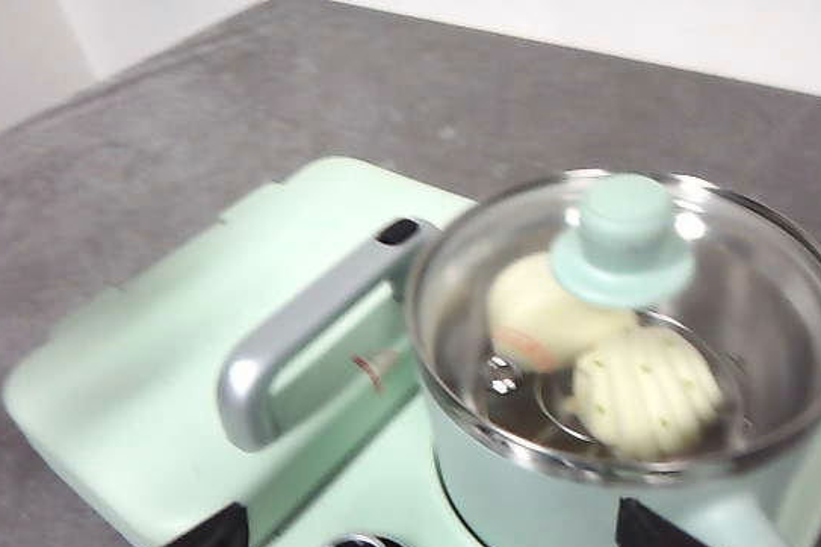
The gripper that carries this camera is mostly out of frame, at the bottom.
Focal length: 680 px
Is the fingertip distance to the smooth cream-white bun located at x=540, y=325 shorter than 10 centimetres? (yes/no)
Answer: no
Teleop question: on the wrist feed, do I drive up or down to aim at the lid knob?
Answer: up
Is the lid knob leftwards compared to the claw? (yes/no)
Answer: no
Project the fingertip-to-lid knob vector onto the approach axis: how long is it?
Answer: 11.8 centimetres
